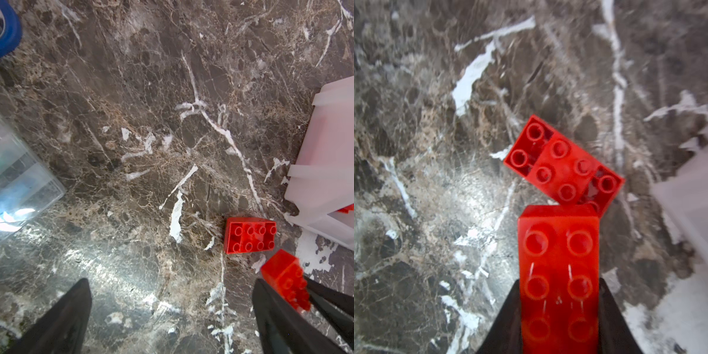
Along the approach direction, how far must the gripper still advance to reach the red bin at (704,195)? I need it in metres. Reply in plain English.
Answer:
Depth-wise, along the approach, the red bin at (704,195) lies in front of the fingers by 0.012 m.
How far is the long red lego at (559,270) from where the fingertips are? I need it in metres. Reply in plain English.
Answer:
Right now, the long red lego at (559,270) is 0.027 m from the gripper tips.
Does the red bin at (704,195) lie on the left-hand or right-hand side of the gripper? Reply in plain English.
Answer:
From the hand's current position, the red bin at (704,195) is to the right.
